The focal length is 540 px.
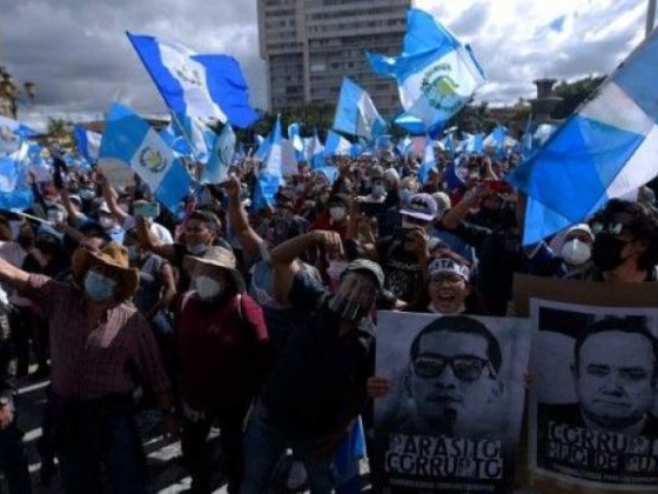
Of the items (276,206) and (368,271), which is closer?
(368,271)

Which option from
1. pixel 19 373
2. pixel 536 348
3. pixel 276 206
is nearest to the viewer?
pixel 536 348

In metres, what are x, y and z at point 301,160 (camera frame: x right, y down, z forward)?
(-0.85, -2.64, 16.34)

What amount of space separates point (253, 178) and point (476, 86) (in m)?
6.33

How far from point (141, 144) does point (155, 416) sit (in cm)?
292

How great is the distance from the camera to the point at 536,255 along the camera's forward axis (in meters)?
3.88

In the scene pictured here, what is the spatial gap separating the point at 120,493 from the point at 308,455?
1.09 metres

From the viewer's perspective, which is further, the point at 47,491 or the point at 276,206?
the point at 276,206

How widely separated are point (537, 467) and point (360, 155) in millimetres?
15254

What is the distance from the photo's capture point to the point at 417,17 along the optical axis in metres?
8.02

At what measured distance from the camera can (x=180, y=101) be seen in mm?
5701

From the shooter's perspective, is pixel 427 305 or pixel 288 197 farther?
pixel 288 197

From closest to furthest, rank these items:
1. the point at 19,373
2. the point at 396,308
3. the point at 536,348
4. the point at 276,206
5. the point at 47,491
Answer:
the point at 536,348, the point at 396,308, the point at 47,491, the point at 19,373, the point at 276,206

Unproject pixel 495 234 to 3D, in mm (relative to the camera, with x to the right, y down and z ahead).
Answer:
(1265, -94, 4110)

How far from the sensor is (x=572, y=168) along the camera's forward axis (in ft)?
8.50

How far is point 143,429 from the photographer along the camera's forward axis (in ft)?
14.8

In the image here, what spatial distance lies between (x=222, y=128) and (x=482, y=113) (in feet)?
229

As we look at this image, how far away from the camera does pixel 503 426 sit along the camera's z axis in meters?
2.20

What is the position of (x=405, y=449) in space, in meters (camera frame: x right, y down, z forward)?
(0.33, 0.87, 2.30)

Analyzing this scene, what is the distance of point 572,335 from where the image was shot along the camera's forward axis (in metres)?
2.12

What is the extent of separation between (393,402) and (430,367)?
22cm

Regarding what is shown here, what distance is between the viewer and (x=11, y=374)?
297cm

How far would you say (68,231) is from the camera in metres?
4.95
